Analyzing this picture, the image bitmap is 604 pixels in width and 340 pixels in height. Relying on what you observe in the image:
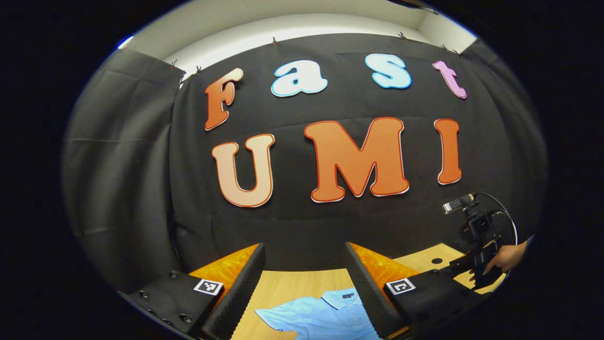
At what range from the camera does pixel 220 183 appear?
26.58 inches

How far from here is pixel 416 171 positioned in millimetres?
526

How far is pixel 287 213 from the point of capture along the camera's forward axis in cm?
61.1

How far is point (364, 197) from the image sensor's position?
567 mm

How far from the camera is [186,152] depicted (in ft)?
2.32

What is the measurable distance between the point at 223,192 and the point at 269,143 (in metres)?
0.32

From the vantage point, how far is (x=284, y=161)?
613mm

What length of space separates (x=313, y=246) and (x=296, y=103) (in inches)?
26.20

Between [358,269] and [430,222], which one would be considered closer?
[358,269]

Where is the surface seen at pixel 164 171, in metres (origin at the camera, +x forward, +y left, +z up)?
(0.658, 0.749, -0.002)

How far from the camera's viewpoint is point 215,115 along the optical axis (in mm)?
710

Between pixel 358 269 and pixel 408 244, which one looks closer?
pixel 358 269

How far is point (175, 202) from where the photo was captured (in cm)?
65.8

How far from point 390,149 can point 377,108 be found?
0.610 ft

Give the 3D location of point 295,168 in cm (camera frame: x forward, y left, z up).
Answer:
(60.6, 2.5, 0.8)

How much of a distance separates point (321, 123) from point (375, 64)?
0.44 metres
